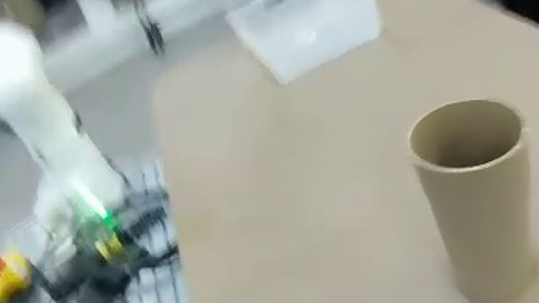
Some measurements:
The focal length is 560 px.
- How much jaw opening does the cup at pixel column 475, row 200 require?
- 7.3 centimetres
